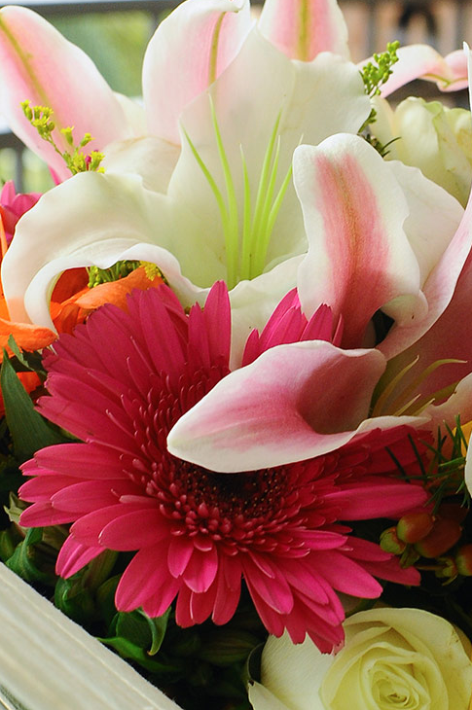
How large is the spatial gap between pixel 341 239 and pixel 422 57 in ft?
0.57

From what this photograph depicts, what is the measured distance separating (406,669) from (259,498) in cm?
7

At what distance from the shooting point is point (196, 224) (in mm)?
497

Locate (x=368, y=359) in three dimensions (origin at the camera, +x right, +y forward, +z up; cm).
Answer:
(4, 44, 0)

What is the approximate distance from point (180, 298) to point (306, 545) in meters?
0.10

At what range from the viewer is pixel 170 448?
1.26ft

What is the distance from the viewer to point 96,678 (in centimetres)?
34

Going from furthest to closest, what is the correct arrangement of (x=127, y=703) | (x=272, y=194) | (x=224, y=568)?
1. (x=272, y=194)
2. (x=224, y=568)
3. (x=127, y=703)

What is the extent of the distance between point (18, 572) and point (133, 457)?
61mm

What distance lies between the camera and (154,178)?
0.51m

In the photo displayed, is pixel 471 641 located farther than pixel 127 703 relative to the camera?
Yes

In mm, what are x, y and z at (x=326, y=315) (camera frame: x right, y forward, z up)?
(27, 424, 11)

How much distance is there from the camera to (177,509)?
0.42m

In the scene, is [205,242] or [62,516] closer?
[62,516]

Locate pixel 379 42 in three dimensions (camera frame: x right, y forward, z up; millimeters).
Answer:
(207, 2091, 450)

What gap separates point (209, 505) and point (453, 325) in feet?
0.34

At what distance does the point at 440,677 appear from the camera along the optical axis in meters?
0.41

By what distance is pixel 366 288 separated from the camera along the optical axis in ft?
1.41

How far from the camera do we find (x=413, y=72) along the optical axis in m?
0.56

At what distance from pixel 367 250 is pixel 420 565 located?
0.10 meters

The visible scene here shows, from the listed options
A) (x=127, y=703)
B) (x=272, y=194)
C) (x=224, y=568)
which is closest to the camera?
(x=127, y=703)

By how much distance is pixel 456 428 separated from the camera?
0.45 m

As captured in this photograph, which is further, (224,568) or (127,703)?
(224,568)
